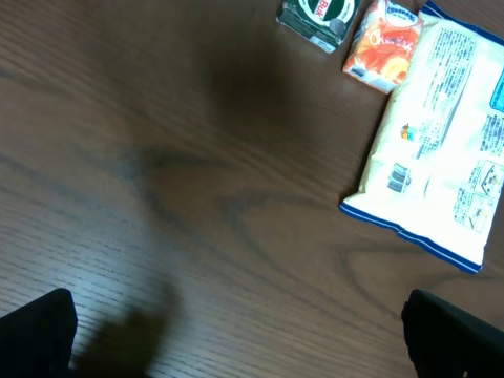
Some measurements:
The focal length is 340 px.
Prompt: Gripper needs to go left or right to reach the green packet @ (319, 19)?
Response: right

Prompt: The barcode @ (398, 183) closer than 5 inches to the fingertips? True or false?
Response: false

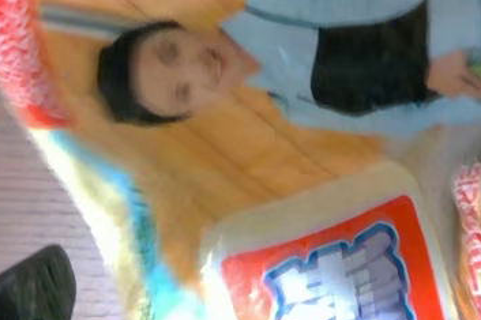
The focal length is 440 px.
Prompt: The snack bag @ (262, 60) closer than 0.8 inches to the fingertips? True or false?
Response: false

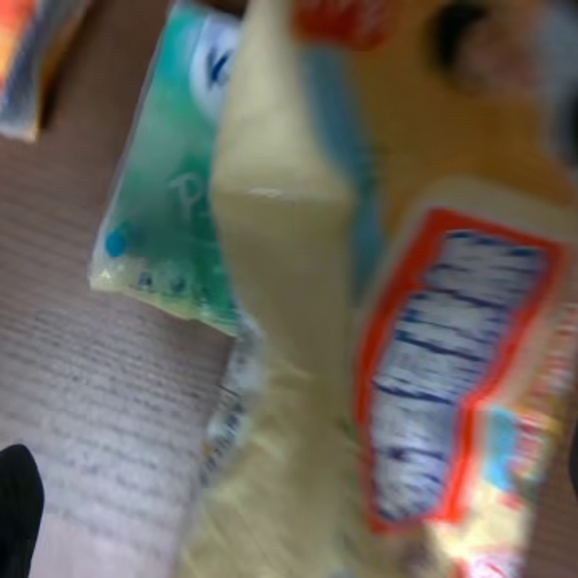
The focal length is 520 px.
Prompt: The snack bag @ (426, 161) closer than 2 inches to the fingertips? True or false?
Response: false

